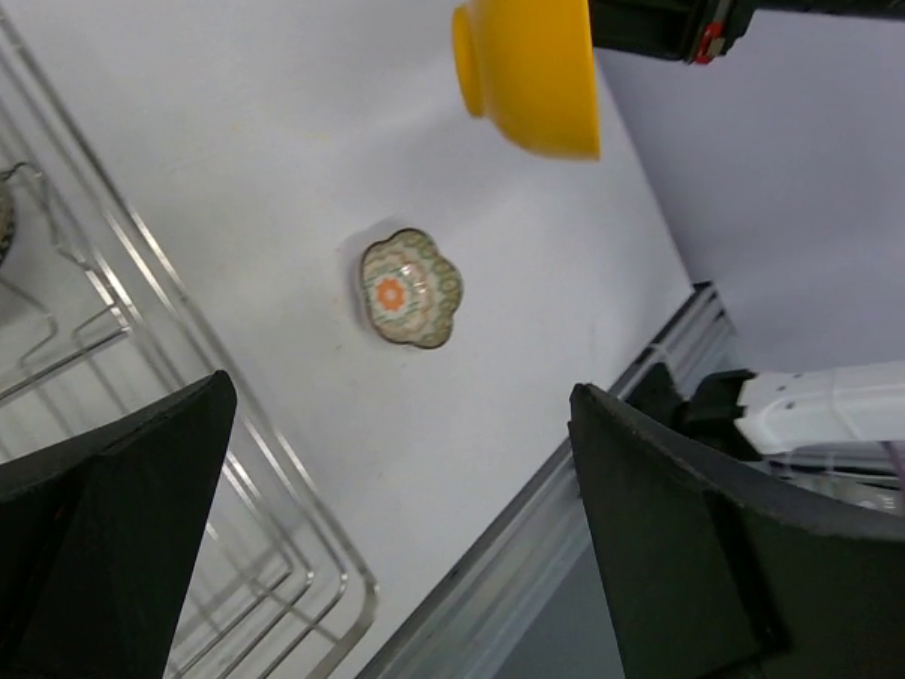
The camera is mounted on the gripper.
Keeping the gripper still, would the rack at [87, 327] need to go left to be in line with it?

No

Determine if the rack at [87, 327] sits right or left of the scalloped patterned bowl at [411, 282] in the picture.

Left

